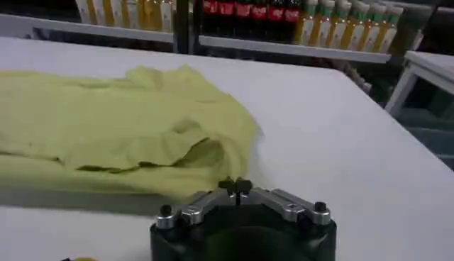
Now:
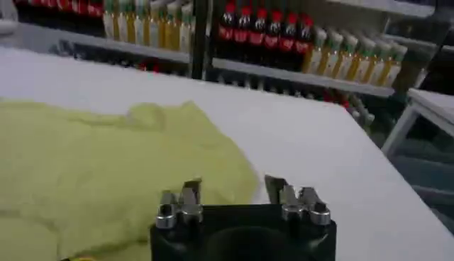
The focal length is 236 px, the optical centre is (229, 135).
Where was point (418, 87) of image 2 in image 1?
[416, 49]
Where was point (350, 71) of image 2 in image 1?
[344, 38]
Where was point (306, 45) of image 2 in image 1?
[296, 13]
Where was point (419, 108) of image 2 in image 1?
[418, 70]
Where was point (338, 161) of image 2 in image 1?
[341, 125]
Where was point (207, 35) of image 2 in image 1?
[190, 11]
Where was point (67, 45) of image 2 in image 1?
[42, 34]
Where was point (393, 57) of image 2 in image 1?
[388, 20]
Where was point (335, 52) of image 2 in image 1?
[327, 18]
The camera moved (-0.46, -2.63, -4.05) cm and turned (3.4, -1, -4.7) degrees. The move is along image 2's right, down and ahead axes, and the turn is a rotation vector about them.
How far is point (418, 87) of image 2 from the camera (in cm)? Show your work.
Match in image 1: (416, 49)
Lens distortion: small
Without the rotation = (416, 49) rotated by (-3.4, 1, 4.7) degrees = (425, 79)
Disparity in y = 79 - 87 = -8 px, too small to triangulate
Depth by eye ≈ 99.7 cm
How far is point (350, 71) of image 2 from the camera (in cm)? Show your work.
Match in image 1: (344, 38)
Lens distortion: small
Without the rotation = (344, 38) rotated by (-3.4, 1, 4.7) degrees = (354, 63)
Disparity in y = 63 - 71 = -8 px, too small to triangulate
Depth by eye ≈ 110.2 cm
